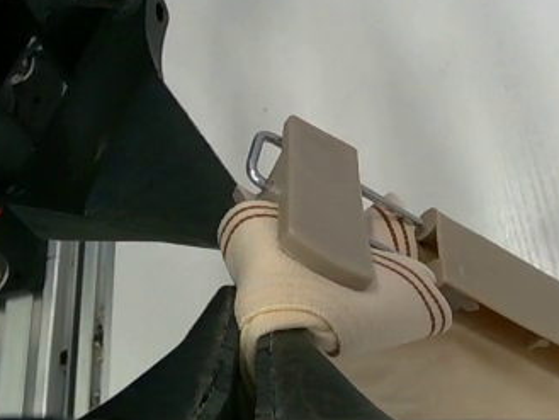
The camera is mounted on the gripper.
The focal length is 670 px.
Could you estimate how far the clip at (318, 199) is from the camera (centimeters)?
14.0 cm
Looking at this photo, would you say the spot at pixel (286, 201) is nearer to the camera than the spot at pixel (155, 7)? Return a boolean.
True
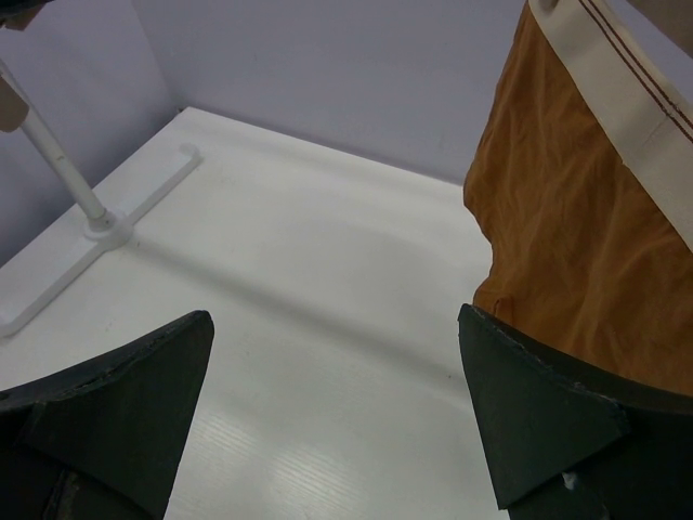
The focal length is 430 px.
Could you estimate how far the spot at pixel (301, 254) is from the camera (centimeters)?
57.2 cm
Looking at this photo, would you say the spot at pixel (87, 495) is nearer to the camera than the spot at pixel (166, 67)? Return a boolean.
True
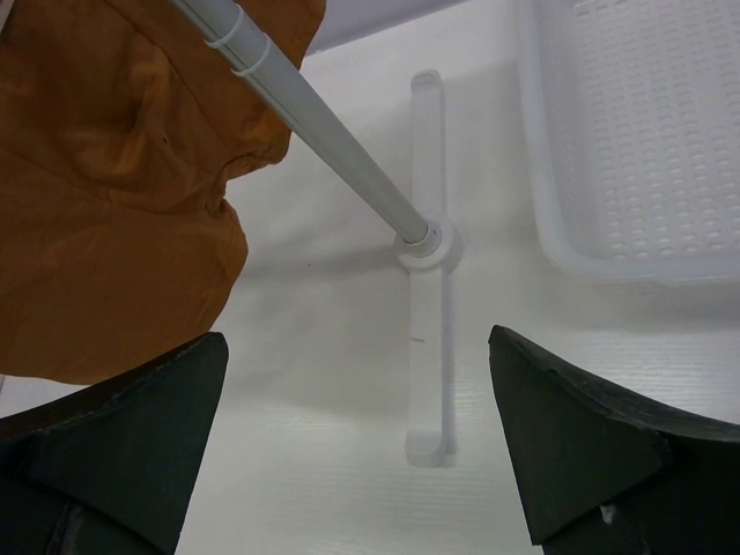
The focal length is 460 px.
Could you estimate how far the orange-brown cloth at (116, 185) is from the camera (centimeters)?
24.3 cm
Looking at this photo, would you say the spot at pixel (643, 147) is nearer to the camera than the spot at pixel (237, 204)? Return a boolean.
True
